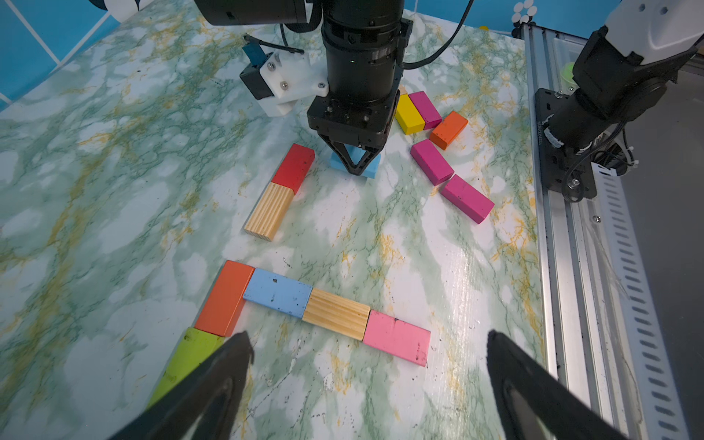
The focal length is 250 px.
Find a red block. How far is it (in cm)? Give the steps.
Pixel: (293, 167)
Edge pixels: (284, 186), (305, 147)
Span in the image = sqrt((305 - 284)^2 + (186 - 147)^2) = 44 px
True span ≈ 5.7 cm
Distance = focal length * true span / span in the image = 250 * 5.7 / 44 = 32.4 cm
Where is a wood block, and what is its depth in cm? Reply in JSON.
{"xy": [269, 211], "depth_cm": 27.4}
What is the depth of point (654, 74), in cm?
25.7
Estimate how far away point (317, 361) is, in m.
0.23
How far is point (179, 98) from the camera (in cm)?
35.7
